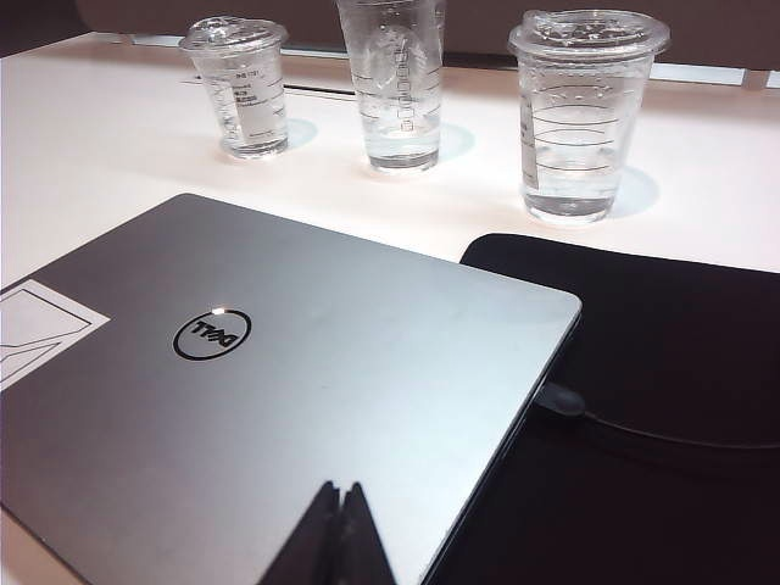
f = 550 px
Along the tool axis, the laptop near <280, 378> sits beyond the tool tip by 0.14 meters.
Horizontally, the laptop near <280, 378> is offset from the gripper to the left.
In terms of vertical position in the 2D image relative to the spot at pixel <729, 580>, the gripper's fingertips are further up.
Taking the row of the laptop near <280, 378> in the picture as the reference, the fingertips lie below it.
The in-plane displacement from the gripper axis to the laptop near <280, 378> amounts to 0.05 meters left and 0.09 meters down.
